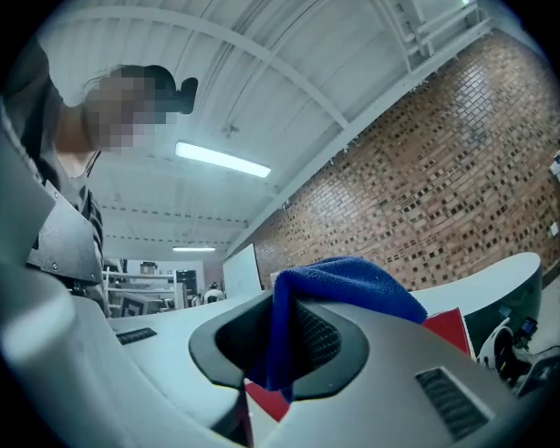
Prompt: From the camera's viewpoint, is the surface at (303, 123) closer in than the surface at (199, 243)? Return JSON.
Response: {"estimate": true}

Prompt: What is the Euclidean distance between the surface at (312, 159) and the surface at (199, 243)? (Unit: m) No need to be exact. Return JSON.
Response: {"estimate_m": 4.9}

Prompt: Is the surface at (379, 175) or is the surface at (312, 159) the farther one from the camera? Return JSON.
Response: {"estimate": "surface at (312, 159)"}

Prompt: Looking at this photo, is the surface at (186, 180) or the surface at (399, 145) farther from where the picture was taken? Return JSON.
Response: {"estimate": "surface at (186, 180)"}

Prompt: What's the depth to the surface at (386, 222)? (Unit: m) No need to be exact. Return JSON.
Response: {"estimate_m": 1.4}

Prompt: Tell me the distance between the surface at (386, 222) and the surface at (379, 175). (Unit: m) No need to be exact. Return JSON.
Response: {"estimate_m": 0.6}

